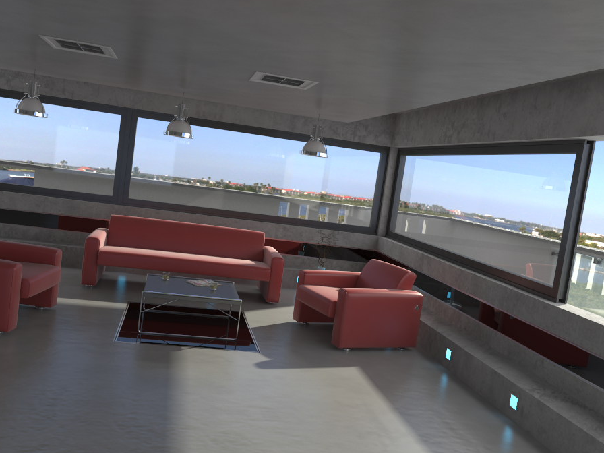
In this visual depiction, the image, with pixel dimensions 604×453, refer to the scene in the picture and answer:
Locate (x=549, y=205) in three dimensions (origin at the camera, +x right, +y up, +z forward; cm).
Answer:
(242, 21, 588)

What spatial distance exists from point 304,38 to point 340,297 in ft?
10.9

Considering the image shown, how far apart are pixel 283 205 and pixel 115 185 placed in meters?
2.66

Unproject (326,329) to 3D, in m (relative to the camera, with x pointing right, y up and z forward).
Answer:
(0.30, -1.25, 7.24)

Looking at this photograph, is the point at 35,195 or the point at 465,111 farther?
the point at 35,195

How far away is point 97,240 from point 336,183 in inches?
160

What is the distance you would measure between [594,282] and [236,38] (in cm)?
666

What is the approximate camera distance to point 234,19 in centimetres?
344

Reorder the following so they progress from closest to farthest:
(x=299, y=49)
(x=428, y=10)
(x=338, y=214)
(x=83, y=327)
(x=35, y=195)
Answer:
(x=428, y=10) → (x=299, y=49) → (x=83, y=327) → (x=35, y=195) → (x=338, y=214)

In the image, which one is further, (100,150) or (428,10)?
(100,150)

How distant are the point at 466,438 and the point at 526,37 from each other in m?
2.99

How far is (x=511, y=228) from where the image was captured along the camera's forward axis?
21.3ft

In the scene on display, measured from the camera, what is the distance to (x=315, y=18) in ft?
10.5

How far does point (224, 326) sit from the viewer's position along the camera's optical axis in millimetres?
6732

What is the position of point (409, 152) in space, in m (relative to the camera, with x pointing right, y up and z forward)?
(1.70, 1.18, 9.47)

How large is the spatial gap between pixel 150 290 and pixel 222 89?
7.93 ft

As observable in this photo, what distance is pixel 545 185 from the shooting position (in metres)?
5.98

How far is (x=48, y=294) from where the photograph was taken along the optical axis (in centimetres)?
633

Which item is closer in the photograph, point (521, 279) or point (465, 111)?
point (521, 279)

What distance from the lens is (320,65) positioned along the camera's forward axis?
450 centimetres

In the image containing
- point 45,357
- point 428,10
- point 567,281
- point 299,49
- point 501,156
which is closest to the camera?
point 428,10

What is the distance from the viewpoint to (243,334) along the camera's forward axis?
6544 mm

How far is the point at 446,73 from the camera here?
4.20 m
